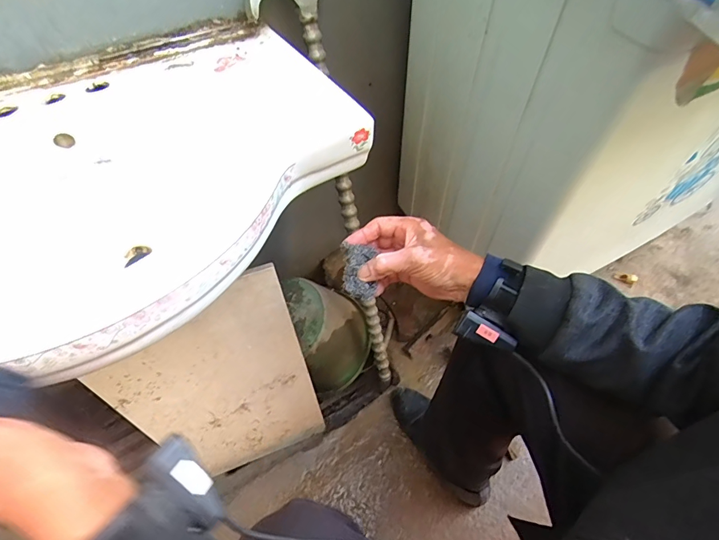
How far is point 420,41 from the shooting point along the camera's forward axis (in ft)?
2.47

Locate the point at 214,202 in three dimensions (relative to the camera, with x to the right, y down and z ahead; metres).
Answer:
(-0.208, -0.096, 0.587)

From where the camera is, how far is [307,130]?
1.683 ft

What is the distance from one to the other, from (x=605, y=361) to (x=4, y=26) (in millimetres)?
784

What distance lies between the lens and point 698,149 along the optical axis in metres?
0.66

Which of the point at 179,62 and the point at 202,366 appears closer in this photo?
the point at 179,62

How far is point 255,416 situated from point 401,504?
0.36 meters

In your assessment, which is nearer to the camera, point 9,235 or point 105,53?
point 9,235

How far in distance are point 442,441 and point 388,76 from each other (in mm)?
724

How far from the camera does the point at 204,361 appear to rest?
0.64 m

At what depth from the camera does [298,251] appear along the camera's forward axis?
116.0cm

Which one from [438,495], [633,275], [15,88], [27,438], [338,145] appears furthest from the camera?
[633,275]

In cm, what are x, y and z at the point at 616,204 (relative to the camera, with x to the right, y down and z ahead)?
(48.0, -12.2, 76.1)

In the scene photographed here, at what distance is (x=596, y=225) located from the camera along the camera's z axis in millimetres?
821

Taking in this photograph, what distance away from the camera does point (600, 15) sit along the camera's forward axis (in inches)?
16.41

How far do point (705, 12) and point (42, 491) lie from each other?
1.839 feet

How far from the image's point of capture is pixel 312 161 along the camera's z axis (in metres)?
0.44

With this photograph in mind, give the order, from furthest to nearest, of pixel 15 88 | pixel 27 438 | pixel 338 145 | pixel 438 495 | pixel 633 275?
pixel 633 275 → pixel 438 495 → pixel 15 88 → pixel 338 145 → pixel 27 438

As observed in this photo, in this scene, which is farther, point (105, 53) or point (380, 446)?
point (380, 446)

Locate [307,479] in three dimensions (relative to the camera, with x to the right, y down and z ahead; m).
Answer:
(-0.110, 0.442, 0.861)

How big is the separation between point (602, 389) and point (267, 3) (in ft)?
2.23

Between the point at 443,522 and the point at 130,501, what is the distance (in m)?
0.74

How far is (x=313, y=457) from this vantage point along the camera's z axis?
0.90 m
